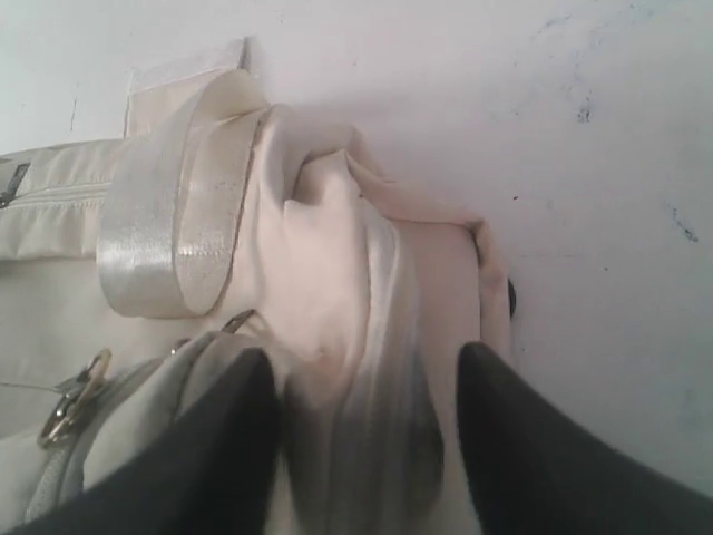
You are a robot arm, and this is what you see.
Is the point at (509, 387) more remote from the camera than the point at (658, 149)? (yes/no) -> no
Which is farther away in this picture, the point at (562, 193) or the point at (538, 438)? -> The point at (562, 193) is the farther one.
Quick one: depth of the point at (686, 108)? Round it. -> Approximately 10 inches.
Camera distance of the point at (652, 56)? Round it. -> The point at (652, 56) sits about 10 inches away.
